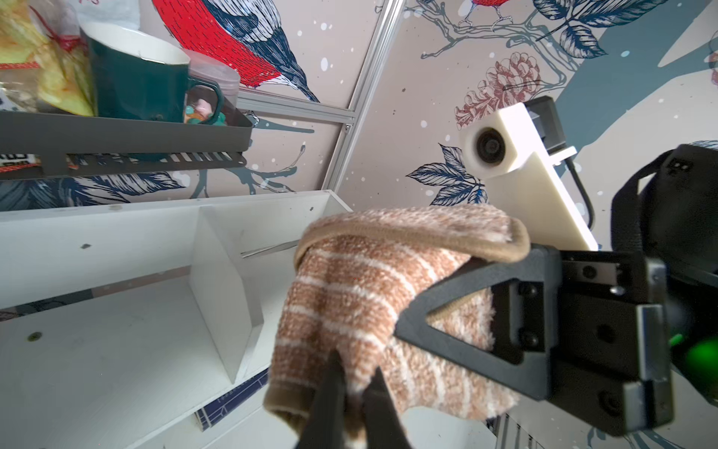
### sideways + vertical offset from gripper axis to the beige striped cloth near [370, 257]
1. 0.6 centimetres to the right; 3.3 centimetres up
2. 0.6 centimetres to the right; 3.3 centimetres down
1.

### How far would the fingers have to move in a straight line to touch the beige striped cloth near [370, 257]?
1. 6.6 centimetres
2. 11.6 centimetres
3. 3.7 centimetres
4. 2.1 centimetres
3.

